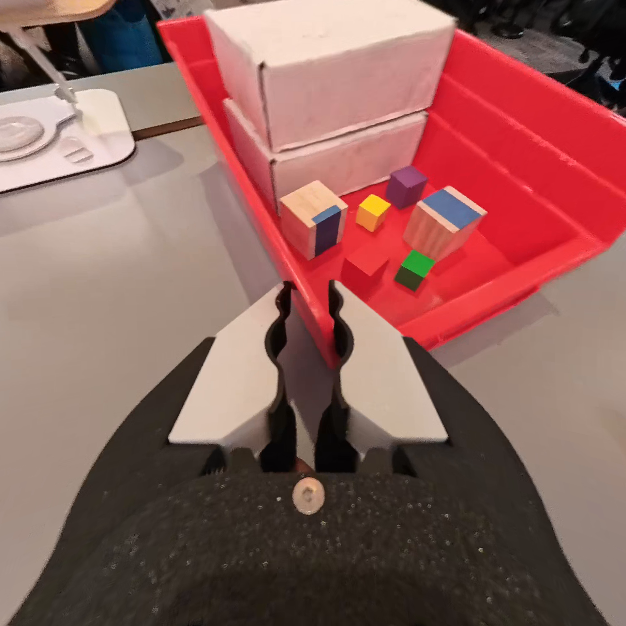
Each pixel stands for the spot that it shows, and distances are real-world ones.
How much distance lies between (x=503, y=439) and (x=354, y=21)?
275 mm

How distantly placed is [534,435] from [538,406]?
0.020m

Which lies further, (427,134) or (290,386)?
(427,134)

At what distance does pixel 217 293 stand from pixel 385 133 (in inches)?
7.88

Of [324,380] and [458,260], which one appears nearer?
[324,380]

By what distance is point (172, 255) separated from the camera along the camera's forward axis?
228 millimetres

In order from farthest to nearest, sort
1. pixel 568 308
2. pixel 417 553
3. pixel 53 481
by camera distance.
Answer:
pixel 568 308
pixel 53 481
pixel 417 553

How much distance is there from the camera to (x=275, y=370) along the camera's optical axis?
0.082m

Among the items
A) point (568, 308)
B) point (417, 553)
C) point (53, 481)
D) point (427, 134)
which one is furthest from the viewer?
point (427, 134)

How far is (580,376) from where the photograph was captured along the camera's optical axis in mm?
189

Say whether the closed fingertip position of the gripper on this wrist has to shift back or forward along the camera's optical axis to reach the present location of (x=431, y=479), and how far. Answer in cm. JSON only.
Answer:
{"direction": "back", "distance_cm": 9.7}

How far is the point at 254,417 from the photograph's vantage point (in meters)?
0.068

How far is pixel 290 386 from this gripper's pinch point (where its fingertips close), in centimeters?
7.2

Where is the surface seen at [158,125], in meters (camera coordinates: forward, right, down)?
(0.318, -0.186, -0.227)

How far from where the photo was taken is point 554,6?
7.552 ft

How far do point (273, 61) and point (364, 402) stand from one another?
202 millimetres

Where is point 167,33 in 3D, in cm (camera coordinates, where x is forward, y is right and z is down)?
(19.7, -10.9, -21.0)

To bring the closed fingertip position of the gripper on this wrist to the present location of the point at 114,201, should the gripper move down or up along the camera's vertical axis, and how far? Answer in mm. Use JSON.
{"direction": "up", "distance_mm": 95}

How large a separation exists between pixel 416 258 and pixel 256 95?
15.9cm

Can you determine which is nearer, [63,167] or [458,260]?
[458,260]

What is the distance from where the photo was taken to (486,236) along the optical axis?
9.53 inches

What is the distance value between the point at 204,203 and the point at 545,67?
2.844 m

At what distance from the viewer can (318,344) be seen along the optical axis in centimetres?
16.1

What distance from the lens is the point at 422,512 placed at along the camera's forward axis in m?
0.047

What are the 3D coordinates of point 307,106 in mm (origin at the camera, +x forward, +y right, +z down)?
(184, -4, -145)

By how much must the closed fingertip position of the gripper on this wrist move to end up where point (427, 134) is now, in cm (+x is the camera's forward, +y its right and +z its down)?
(9.9, 11.0, -15.6)

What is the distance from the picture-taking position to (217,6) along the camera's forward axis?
219.7 cm
